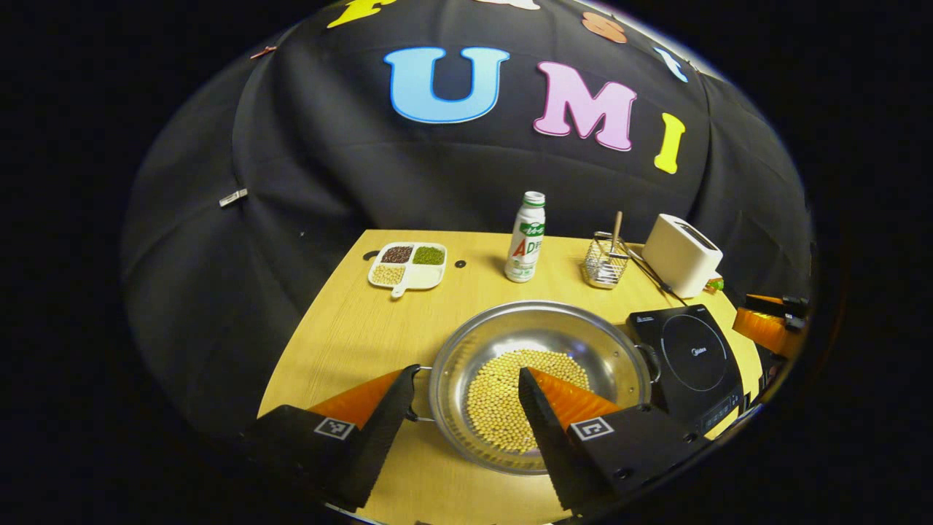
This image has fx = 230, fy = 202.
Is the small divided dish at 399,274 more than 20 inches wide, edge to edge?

No.

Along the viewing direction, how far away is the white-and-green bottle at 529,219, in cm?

It's about 40.2 centimeters away.

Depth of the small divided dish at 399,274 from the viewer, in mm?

Looks like 466 millimeters.

